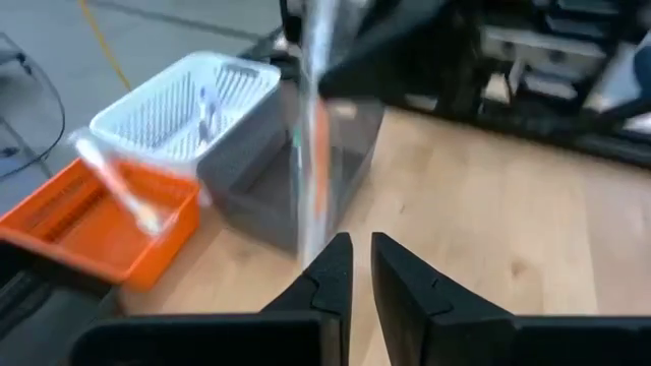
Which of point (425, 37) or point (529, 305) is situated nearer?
point (425, 37)

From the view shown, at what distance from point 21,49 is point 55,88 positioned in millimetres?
755

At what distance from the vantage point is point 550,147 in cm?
45.7

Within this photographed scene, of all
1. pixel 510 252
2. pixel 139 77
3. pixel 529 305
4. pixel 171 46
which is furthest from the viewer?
pixel 171 46

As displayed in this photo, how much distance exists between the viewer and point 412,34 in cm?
14.3

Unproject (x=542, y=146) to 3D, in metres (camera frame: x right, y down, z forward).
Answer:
(0.301, -0.056, 0.459)

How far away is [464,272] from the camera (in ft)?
1.078

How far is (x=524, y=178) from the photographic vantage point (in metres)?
0.417

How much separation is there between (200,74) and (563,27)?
44.2cm

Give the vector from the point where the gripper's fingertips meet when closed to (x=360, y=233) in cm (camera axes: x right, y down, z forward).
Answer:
(2.5, 3.2, 25.1)

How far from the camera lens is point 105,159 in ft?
1.155

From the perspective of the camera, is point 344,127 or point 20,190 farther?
point 20,190

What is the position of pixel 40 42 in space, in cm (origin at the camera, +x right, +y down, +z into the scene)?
(-222.3, -111.4, 251.6)

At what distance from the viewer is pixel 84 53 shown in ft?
7.917

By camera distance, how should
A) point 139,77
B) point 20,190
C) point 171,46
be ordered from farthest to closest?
1. point 171,46
2. point 139,77
3. point 20,190

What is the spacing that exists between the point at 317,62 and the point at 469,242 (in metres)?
0.294

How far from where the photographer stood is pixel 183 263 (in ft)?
1.095

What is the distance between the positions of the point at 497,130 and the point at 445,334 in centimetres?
48.8

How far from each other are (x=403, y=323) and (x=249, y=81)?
1.452 feet

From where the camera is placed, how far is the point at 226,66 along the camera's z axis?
0.459 m

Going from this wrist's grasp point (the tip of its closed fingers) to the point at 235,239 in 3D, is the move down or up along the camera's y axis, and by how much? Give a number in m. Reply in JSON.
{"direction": "down", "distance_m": 0.038}

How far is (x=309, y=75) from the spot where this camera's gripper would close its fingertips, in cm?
6.9

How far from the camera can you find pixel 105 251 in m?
0.339

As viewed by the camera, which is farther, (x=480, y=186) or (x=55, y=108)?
(x=55, y=108)

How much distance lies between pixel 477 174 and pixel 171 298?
37.9 cm

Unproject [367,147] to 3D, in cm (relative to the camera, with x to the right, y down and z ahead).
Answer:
(4.5, -4.4, 37.4)

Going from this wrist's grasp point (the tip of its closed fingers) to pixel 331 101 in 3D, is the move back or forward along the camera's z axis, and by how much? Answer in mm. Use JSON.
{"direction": "forward", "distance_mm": 28}
